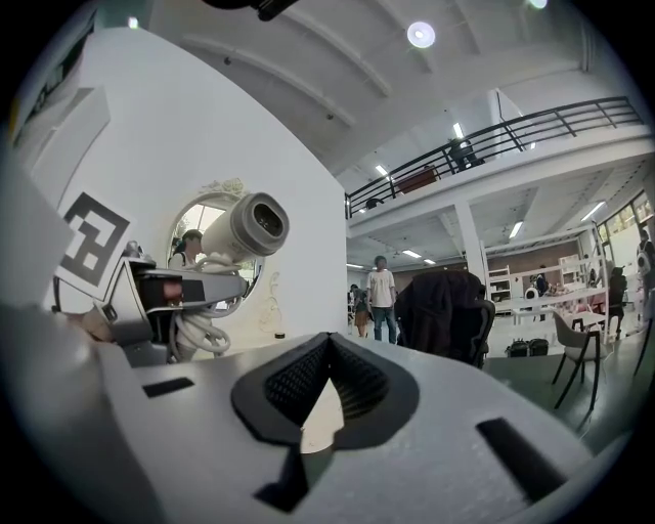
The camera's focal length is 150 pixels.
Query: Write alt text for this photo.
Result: A fisheye view from a gripper shows a bright, high-ceilinged room with people standing in the background.
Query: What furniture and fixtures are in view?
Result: Chairs, a mirror, shelves, a balcony railing, ceiling lights
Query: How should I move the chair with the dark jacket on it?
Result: Slowly, keeping the jacket from slipping off
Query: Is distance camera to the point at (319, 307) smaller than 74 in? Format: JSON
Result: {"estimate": true}
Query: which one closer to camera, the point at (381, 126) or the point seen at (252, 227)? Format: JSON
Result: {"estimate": "point seen at (252, 227)"}
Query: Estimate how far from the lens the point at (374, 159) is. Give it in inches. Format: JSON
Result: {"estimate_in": 171.2}
